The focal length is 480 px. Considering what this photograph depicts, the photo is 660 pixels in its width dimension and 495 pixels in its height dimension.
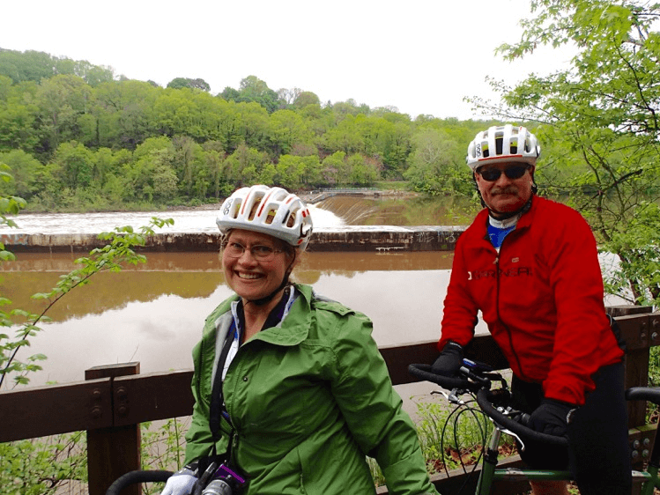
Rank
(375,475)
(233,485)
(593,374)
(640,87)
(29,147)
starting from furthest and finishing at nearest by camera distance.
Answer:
(29,147)
(640,87)
(375,475)
(593,374)
(233,485)

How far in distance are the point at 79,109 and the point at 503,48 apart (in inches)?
3430

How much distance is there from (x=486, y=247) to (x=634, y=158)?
399 centimetres

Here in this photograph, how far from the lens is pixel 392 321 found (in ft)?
36.7

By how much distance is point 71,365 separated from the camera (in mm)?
8992

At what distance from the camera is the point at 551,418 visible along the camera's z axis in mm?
1464

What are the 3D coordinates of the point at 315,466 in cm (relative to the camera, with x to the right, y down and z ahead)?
(-4, 63, 137)

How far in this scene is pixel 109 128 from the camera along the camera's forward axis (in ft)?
259

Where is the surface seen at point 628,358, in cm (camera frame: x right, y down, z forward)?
(158, 59, 253)

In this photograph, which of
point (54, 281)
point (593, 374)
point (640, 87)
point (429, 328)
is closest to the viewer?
point (593, 374)

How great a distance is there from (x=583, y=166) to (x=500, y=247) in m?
5.65

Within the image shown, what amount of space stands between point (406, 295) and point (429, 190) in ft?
22.0

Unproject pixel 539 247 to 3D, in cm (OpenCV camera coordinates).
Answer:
(77, 0, 175)

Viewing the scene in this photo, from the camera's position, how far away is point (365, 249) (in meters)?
22.4

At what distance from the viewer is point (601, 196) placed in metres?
5.48

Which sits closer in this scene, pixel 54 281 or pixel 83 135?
pixel 54 281

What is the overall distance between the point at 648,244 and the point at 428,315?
24.1 feet

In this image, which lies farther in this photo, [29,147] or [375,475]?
[29,147]

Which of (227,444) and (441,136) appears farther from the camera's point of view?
(441,136)

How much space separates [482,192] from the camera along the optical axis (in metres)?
1.94

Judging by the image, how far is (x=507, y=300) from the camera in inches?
71.2

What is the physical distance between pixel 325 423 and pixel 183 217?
38282 mm

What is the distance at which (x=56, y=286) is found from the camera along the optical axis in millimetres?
3652
